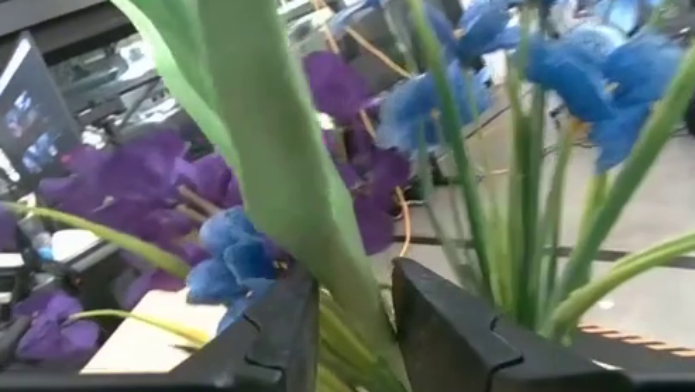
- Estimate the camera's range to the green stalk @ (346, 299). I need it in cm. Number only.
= 9.4
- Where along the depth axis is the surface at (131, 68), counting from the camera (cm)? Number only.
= 345.5
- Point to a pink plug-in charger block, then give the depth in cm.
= Not in this picture
